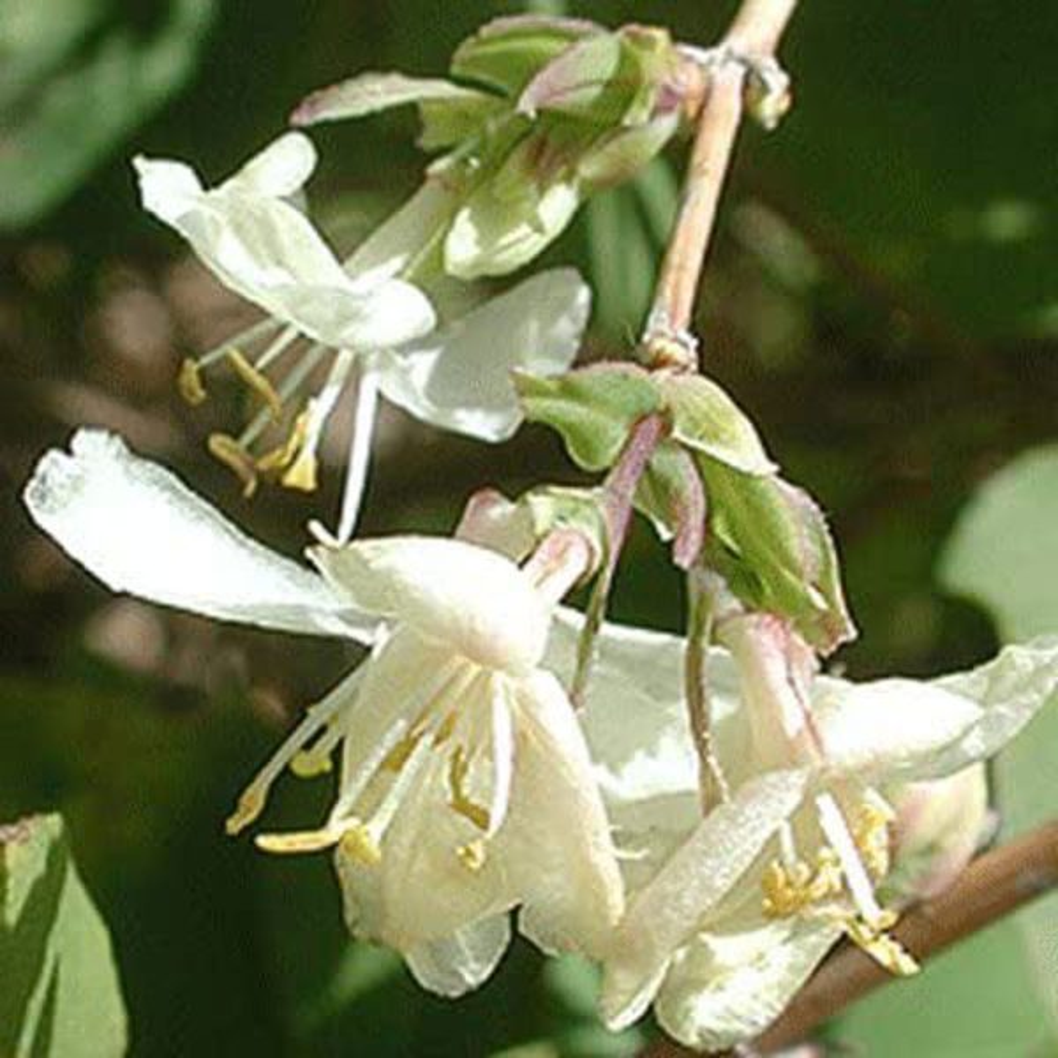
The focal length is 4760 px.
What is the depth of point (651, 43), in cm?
17.4
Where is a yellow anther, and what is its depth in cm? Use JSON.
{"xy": [323, 840], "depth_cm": 15.4}
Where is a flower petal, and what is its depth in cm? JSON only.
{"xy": [173, 543], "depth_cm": 15.8}
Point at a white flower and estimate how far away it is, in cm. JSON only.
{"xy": [401, 716], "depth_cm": 15.6}
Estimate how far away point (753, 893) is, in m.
0.157
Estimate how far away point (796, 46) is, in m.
0.219
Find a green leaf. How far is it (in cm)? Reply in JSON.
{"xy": [381, 97], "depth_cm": 17.2}
